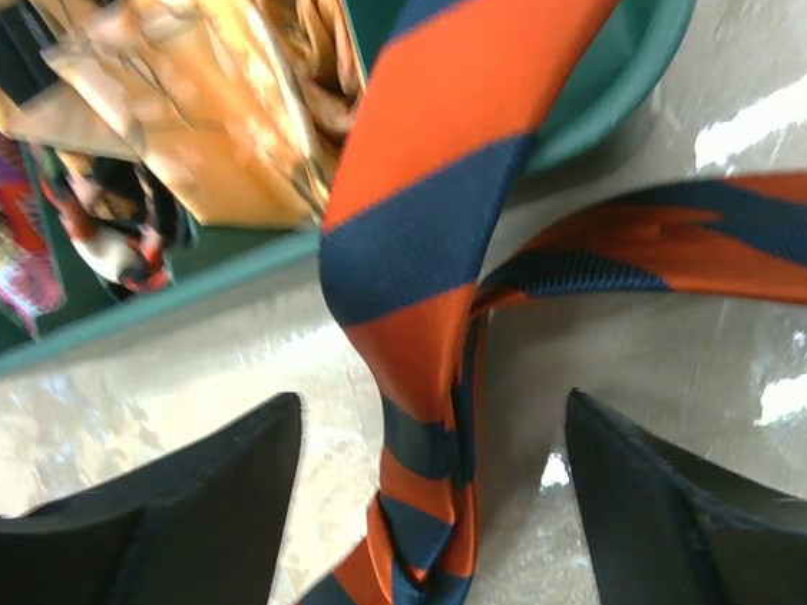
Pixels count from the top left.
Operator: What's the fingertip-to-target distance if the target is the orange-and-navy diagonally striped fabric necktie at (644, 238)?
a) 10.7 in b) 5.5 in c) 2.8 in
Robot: c)
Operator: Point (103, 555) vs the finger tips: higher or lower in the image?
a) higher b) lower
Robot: b)
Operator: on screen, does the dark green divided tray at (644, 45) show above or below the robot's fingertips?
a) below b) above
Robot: b)
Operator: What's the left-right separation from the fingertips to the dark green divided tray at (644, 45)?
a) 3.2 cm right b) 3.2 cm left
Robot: a)
